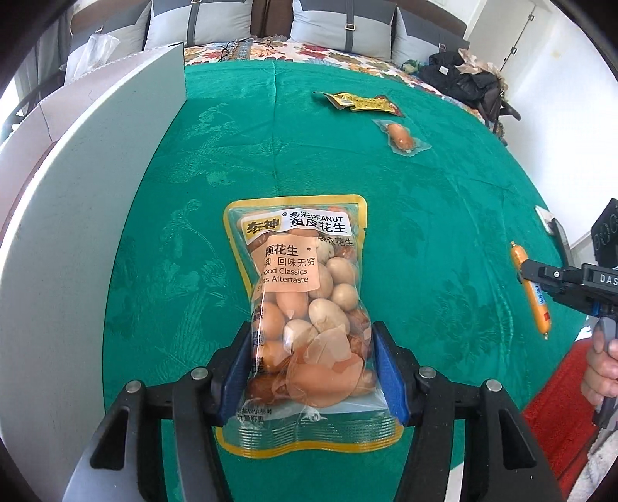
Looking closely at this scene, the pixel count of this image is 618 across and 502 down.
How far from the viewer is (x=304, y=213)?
0.151 meters

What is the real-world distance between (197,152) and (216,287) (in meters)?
0.152

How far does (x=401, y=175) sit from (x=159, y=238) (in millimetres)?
252

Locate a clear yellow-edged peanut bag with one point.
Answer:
[299, 309]

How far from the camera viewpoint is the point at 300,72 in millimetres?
355

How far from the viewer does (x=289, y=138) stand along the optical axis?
237 mm

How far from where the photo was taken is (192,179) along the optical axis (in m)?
0.188

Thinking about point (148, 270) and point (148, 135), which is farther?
point (148, 135)

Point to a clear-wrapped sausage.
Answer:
[401,138]

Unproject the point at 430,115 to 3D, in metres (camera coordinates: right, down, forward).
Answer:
(0.247, -0.313, 0.380)

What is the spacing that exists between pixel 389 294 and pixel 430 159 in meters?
0.230

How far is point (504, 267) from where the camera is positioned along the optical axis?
0.722ft

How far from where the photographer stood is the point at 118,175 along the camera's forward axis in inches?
5.14

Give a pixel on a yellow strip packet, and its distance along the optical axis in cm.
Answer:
(361, 102), 30.3 cm

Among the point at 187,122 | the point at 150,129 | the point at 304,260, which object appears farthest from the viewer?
the point at 187,122

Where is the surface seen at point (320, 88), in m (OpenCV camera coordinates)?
(0.015, -0.304, 0.326)

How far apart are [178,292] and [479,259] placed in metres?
0.285

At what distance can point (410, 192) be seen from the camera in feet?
0.769

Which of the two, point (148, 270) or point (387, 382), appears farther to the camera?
point (148, 270)

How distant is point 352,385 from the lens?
102 millimetres
